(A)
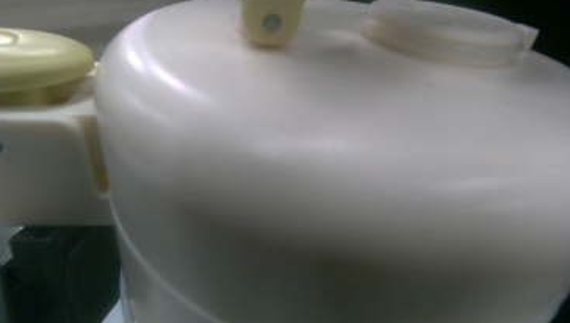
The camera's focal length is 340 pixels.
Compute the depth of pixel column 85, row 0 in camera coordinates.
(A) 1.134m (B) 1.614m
(A) 1.134m
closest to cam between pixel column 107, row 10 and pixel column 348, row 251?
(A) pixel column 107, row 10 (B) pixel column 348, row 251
(B) pixel column 348, row 251
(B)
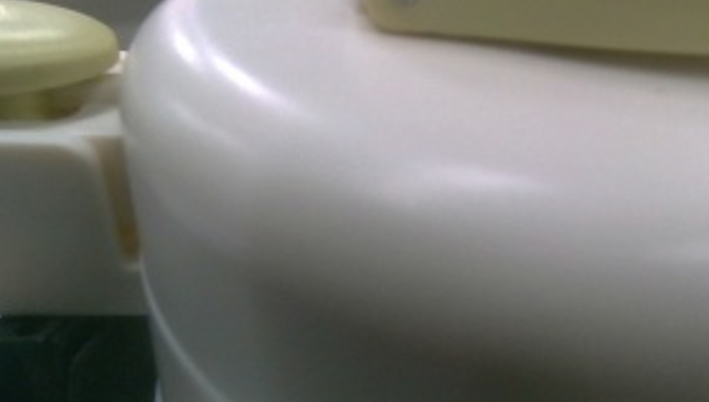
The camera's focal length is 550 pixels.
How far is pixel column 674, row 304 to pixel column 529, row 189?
0.014m
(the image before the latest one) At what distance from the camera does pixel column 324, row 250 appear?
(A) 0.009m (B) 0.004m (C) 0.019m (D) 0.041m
(D) 0.041m
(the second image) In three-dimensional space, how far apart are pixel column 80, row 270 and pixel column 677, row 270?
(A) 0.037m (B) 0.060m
(B) 0.060m
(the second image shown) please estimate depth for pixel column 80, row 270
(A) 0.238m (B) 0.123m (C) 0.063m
(C) 0.063m
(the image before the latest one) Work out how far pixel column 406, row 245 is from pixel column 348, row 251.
0.007m
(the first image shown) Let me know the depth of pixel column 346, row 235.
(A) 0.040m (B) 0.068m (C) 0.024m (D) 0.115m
(A) 0.040m
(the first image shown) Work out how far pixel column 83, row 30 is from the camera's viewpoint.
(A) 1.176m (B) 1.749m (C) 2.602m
(A) 1.176m
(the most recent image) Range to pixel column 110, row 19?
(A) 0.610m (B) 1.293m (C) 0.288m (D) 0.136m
(B) 1.293m
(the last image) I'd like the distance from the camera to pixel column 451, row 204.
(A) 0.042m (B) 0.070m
(A) 0.042m
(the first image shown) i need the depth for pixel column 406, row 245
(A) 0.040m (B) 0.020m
(A) 0.040m
